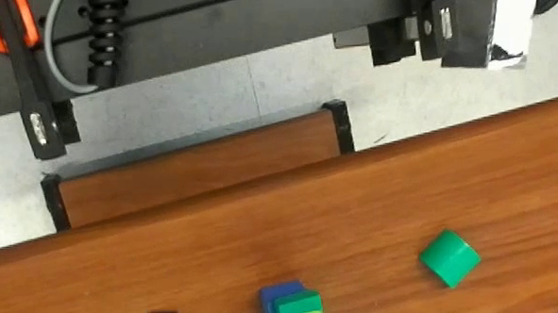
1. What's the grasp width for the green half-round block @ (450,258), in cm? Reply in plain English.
The real-world width of the green half-round block @ (450,258) is close to 3.7 centimeters.
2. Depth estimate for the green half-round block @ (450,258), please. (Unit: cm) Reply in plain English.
The camera sees the green half-round block @ (450,258) at a depth of 50.5 centimeters.
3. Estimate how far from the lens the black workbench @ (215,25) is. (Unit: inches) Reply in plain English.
The black workbench @ (215,25) lies at roughly 18.1 inches from the camera.
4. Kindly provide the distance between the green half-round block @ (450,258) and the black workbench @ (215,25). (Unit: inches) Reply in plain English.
Straight-line distance, the green half-round block @ (450,258) to the black workbench @ (215,25): 9.2 inches.
